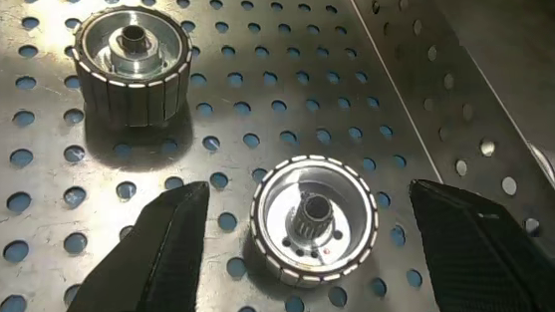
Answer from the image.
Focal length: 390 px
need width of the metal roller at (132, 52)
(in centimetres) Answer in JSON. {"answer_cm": 3}
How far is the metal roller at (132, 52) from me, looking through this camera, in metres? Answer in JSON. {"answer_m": 0.12}
